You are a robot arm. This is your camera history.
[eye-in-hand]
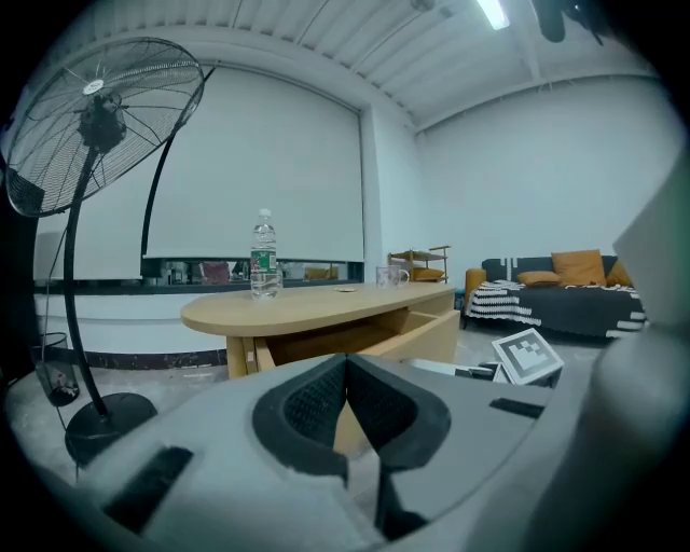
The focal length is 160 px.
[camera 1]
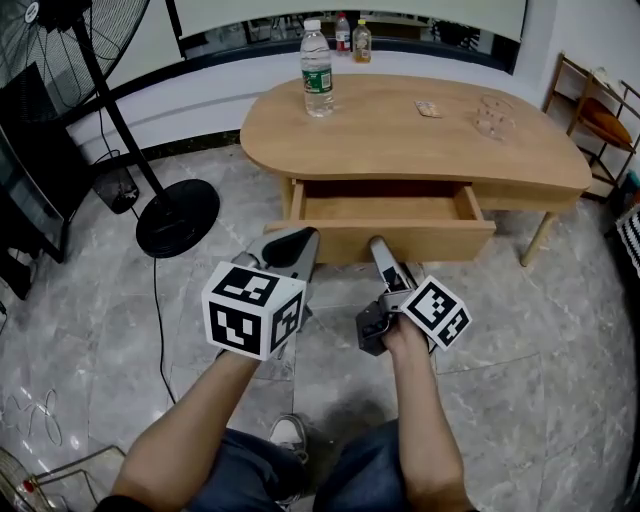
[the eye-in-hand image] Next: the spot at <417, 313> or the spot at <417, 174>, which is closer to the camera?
Closer: the spot at <417, 313>

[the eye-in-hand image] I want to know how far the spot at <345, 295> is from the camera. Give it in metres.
Roughly 0.441 m.

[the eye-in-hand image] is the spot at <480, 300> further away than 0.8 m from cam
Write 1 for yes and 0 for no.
1

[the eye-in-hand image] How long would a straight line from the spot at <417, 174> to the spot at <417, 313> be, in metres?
Best guess: 2.278 m.

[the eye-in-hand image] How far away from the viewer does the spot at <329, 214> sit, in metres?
1.374 m, roughly.

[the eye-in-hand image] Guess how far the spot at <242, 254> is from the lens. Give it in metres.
It's 0.978 m away.

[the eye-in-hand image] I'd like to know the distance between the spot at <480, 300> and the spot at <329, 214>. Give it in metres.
Somewhere around 1.457 m.

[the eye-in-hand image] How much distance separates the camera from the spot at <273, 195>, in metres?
Its depth is about 1.084 m.

